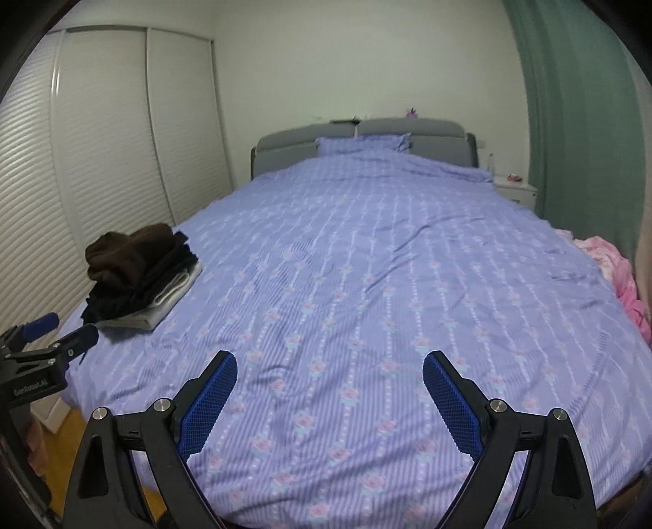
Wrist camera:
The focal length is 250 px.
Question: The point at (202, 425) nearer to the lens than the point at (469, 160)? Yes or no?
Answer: yes

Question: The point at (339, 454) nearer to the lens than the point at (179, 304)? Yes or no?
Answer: yes

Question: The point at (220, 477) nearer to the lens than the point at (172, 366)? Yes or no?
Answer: yes

